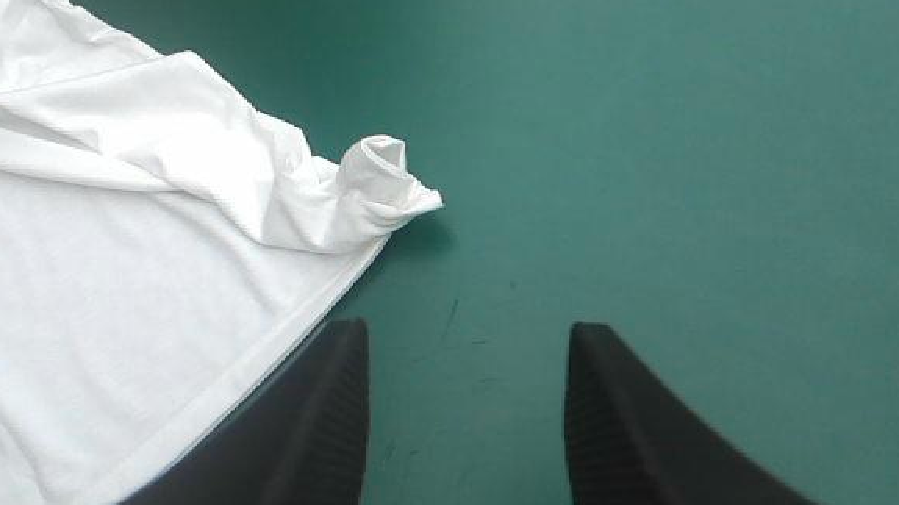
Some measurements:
Is the T-shirt @ (x=99, y=258) on the gripper's right or left side? -> left
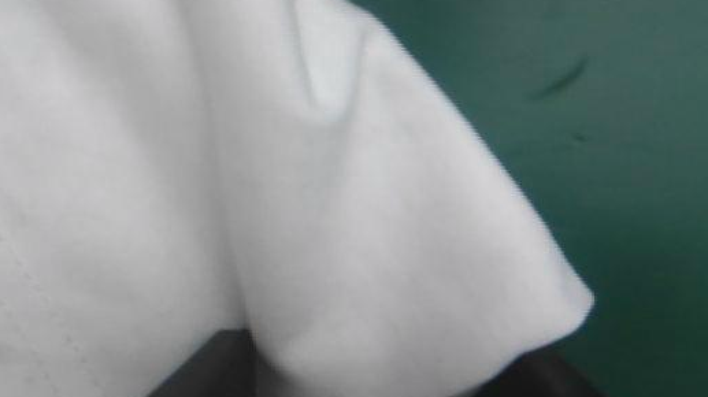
Is the T-shirt @ (x=137, y=148) on the gripper's right or left side? -> left
